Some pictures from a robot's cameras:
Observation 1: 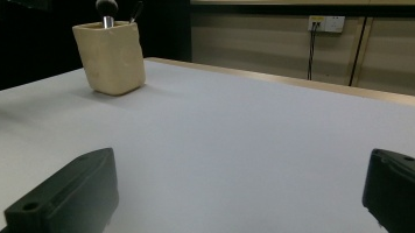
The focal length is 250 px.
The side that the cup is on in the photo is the left.
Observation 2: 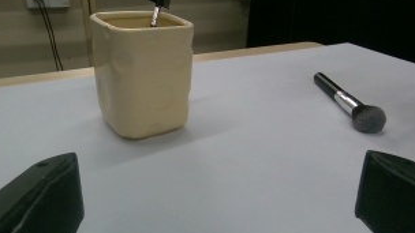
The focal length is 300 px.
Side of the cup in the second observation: left.
